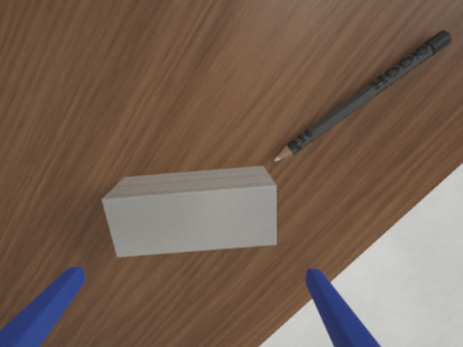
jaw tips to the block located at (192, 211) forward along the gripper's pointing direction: 17 millimeters
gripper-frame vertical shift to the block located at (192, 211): 24 millimeters up
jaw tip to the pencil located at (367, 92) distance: 127 millimeters
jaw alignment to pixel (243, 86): 24 millimeters right and 81 millimeters up
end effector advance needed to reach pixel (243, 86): 54 millimeters
